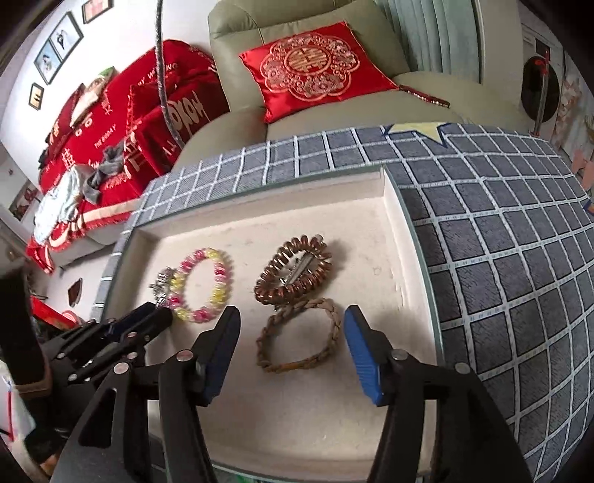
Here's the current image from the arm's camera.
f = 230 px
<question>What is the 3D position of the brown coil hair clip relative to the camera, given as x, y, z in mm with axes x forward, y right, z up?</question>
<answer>(156, 8, -19)</answer>
